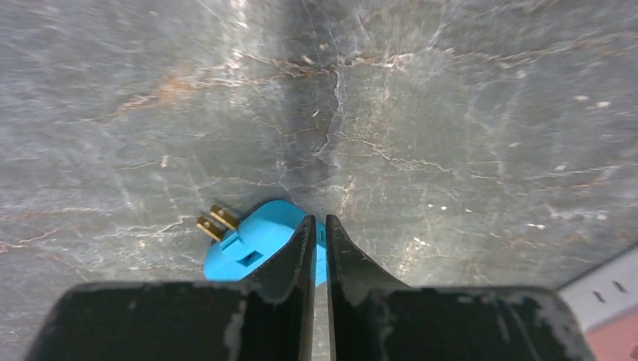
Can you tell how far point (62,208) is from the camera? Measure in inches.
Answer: around 6.4 inches
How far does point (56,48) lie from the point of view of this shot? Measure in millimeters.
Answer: around 111 millimeters
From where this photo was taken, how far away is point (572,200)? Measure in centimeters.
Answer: around 16.6 centimeters
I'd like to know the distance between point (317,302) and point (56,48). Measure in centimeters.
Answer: around 19.5 centimeters
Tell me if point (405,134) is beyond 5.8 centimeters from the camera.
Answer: yes
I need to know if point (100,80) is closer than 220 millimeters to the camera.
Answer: yes
